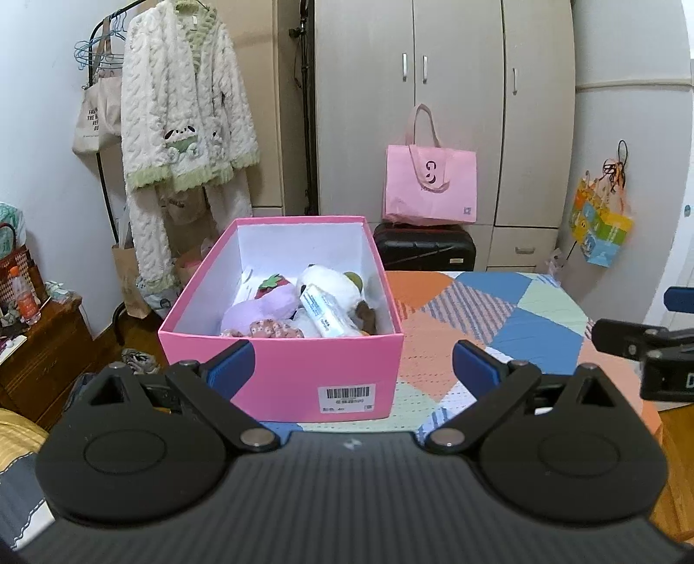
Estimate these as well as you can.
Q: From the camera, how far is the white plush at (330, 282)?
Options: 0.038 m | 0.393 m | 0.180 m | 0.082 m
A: 0.393 m
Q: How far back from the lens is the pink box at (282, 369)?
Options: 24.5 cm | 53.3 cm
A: 24.5 cm
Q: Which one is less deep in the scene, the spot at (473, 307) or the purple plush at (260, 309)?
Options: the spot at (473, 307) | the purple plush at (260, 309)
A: the purple plush at (260, 309)
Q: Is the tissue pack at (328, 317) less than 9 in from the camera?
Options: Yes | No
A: No
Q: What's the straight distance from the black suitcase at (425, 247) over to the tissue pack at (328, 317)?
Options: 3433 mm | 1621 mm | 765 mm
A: 765 mm
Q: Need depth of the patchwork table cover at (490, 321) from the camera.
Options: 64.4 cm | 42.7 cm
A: 42.7 cm
